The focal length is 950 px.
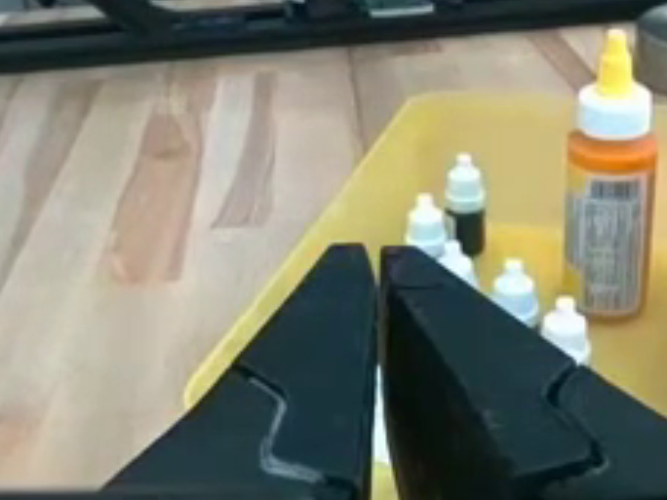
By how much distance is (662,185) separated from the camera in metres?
0.469

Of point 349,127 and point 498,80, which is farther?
point 498,80

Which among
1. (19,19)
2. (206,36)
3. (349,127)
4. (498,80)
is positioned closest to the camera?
(349,127)

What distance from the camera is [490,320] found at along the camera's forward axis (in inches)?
3.46

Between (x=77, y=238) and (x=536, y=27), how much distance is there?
1.395ft

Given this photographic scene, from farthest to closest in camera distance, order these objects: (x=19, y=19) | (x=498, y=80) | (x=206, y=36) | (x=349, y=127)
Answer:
(x=19, y=19)
(x=206, y=36)
(x=498, y=80)
(x=349, y=127)

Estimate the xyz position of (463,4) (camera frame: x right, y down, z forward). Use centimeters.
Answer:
(10.5, -19.9, 75.5)

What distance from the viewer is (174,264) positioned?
1.547 ft

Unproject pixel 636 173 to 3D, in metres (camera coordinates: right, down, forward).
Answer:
(0.117, -0.030, 0.369)

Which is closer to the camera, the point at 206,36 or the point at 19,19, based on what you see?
the point at 206,36

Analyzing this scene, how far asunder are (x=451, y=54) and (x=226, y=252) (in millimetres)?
313

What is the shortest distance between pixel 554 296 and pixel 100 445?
0.201 meters

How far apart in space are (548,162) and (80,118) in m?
0.344

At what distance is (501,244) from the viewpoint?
466mm

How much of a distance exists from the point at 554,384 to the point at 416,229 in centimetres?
33.3

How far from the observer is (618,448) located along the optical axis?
0.216 feet

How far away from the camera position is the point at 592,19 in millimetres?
750

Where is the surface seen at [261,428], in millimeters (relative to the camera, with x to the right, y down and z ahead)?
(-5, 12, 67)

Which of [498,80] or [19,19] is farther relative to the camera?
[19,19]

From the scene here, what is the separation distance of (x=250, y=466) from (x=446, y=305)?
34mm

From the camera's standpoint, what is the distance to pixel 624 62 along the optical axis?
360 mm

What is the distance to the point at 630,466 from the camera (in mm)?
64

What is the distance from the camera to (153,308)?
1.432 feet
